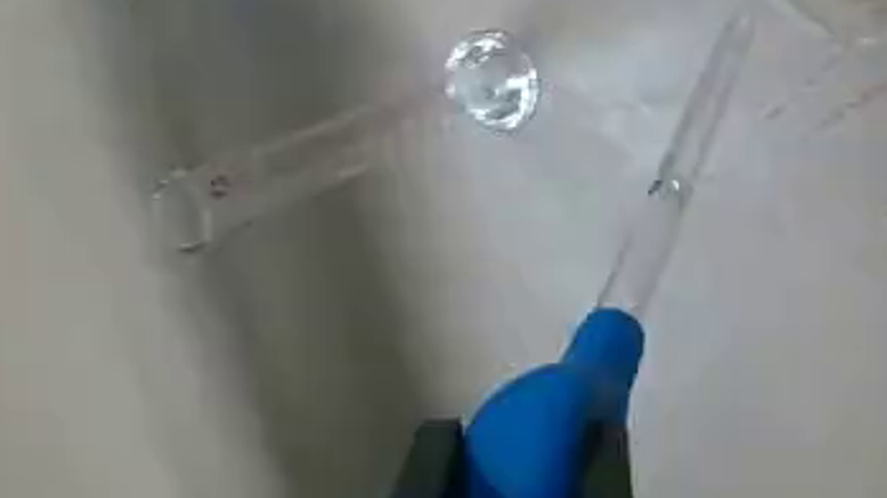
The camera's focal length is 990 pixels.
Give the up/down error between the gripper's forward axis and the blue bulb at (524, 466), measured in the wrist camera view. Answer in a sentence. Jog 7 mm up.
